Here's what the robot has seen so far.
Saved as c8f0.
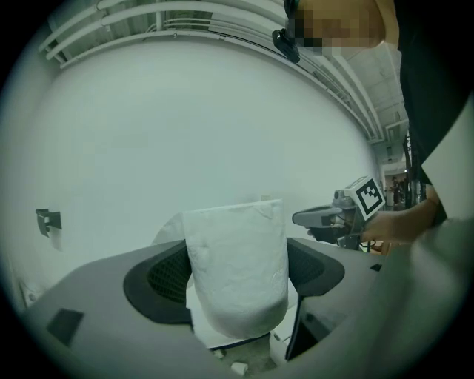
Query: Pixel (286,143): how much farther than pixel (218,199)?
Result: approx. 14.4 centimetres
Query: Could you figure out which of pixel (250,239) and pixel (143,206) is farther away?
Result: pixel (143,206)
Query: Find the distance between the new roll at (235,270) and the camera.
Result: approx. 7.2 centimetres
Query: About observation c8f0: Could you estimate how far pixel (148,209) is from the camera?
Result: approx. 38.9 centimetres
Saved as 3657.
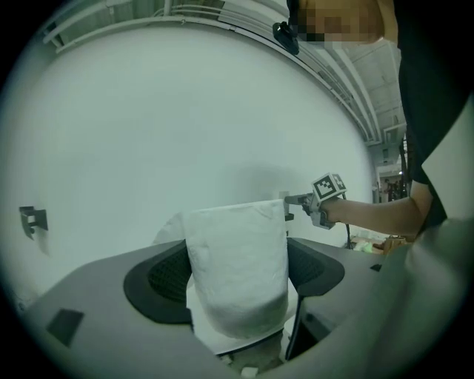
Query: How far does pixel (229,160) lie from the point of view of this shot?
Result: approx. 41.4 centimetres
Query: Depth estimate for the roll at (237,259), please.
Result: approx. 7.3 centimetres
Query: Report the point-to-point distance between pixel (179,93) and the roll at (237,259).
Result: approx. 57.8 centimetres
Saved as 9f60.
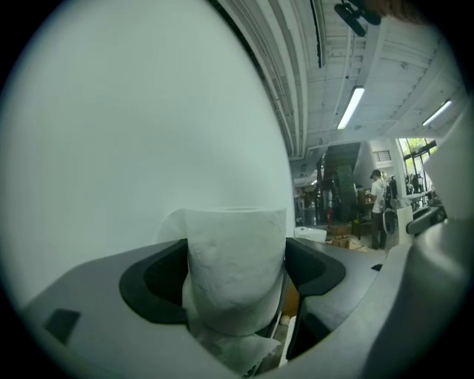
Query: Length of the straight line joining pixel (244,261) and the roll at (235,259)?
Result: approx. 0.8 centimetres
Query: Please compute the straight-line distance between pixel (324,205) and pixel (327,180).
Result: approx. 80.8 centimetres
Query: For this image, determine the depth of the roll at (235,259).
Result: approx. 8.1 centimetres
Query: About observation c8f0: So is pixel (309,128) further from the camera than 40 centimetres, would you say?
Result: yes
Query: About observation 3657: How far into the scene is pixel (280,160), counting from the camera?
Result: approx. 50.5 centimetres
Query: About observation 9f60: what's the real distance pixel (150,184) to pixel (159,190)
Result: approx. 1.0 centimetres
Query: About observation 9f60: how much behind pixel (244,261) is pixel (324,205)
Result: approx. 288.8 centimetres
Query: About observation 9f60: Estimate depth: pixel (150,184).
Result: approx. 8.7 centimetres
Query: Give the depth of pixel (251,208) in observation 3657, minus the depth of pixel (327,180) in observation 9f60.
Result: -291.1 centimetres
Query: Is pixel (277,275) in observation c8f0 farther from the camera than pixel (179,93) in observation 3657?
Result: no
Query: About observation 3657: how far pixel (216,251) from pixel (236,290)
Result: approx. 3.8 centimetres
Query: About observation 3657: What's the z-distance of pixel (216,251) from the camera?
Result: approx. 7.3 centimetres
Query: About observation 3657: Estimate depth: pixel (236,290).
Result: approx. 7.0 centimetres
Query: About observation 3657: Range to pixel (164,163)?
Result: approx. 33.5 centimetres
